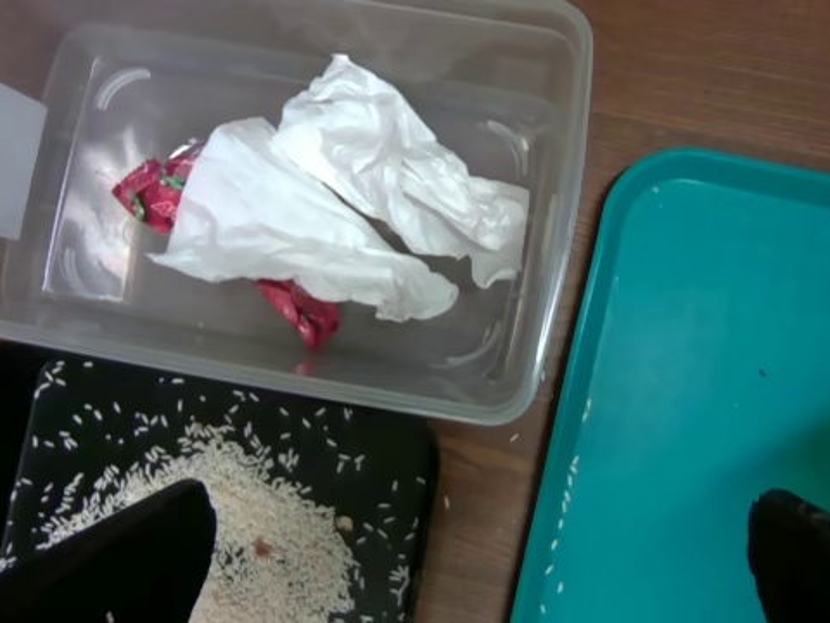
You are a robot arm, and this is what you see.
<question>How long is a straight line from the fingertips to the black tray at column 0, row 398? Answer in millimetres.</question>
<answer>378 mm</answer>
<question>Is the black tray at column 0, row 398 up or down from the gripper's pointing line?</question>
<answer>down</answer>
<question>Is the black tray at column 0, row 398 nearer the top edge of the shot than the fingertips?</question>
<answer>yes</answer>
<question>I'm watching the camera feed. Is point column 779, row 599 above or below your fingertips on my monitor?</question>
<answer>below</answer>
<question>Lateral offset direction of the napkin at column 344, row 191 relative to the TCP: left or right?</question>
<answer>left</answer>
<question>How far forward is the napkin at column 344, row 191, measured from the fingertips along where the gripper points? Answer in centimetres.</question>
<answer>23.9 cm</answer>
